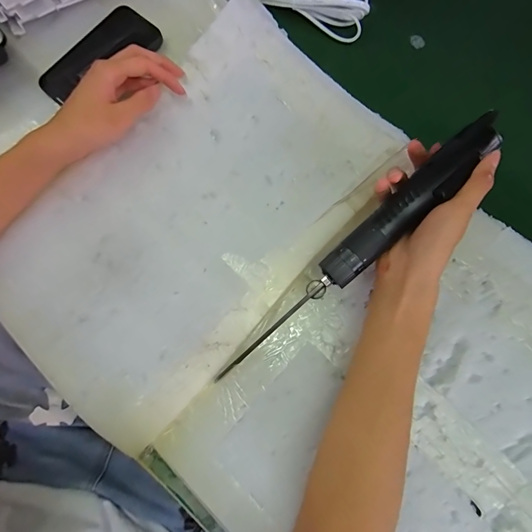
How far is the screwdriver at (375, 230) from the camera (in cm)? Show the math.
Edge pixels: (214, 382), (496, 130)
Physical size parallel to the image plane ≈ 37.1 cm
Size in pixels = √((496 − 214)² + (382 − 130)²) = 378 px
Focal length ≈ 320 px
Distance = focal length × physical size / size in pixels = 320 × 37.1 / 378 = 31.4 cm
